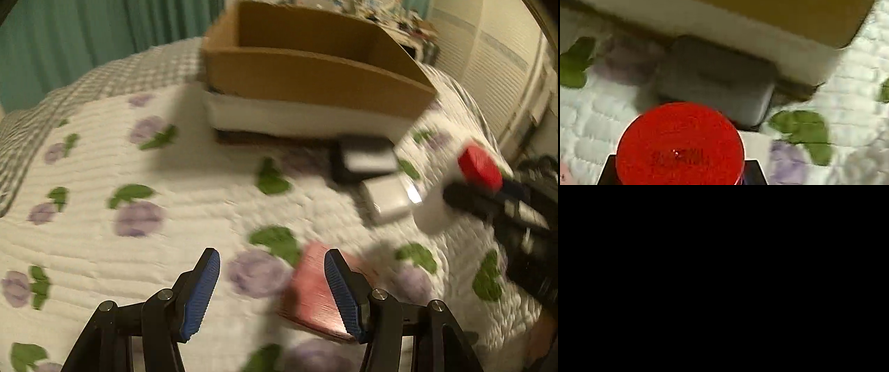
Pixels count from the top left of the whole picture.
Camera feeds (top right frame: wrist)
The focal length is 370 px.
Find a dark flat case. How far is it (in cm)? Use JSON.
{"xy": [714, 82], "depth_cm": 20.7}
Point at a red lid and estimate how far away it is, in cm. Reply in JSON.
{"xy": [680, 158], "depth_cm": 10.0}
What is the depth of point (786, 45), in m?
0.192
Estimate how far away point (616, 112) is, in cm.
22.4
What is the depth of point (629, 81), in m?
0.240
